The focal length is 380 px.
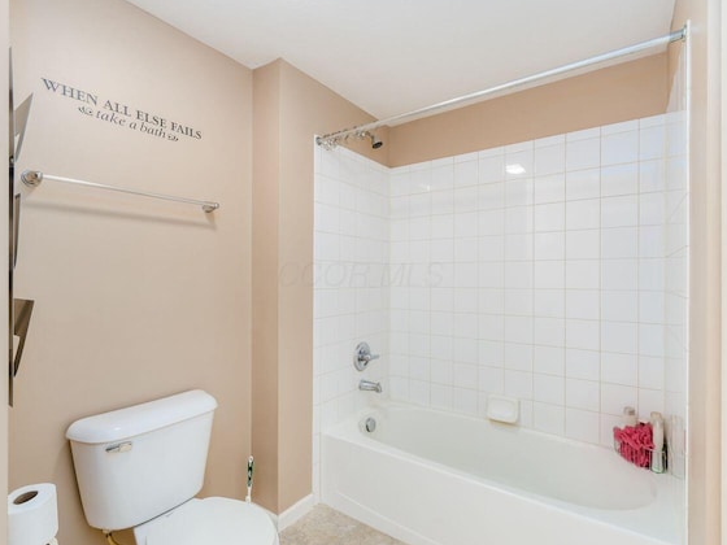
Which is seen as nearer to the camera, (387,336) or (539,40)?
(539,40)

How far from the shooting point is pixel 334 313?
2.28 m

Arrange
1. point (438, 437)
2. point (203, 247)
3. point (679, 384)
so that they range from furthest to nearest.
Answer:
point (438, 437)
point (203, 247)
point (679, 384)

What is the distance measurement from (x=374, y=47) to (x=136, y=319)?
1.66 meters

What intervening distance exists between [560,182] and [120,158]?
2169 mm

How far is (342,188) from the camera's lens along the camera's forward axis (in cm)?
235

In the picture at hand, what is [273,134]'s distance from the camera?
1978 millimetres

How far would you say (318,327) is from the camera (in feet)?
7.13

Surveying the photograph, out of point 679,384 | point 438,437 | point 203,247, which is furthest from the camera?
point 438,437

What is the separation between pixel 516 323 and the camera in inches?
90.2

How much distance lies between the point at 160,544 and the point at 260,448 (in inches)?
28.6

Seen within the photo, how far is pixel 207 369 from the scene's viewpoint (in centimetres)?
183

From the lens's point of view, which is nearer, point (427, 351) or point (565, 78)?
point (565, 78)

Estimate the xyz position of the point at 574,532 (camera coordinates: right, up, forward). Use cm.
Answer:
(80, -99, 147)

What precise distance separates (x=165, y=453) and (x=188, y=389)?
0.32m

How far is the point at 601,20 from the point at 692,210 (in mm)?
1025

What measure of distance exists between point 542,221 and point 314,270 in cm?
132

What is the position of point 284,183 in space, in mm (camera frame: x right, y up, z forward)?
(-403, 456, 1969)

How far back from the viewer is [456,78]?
2.17 m

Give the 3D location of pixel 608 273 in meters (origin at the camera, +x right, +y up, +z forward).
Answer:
(1.28, 0.00, 2.02)

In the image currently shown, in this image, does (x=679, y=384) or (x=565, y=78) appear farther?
(x=565, y=78)

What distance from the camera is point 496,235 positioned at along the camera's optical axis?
236 centimetres

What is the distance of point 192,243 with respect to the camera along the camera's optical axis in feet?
5.84
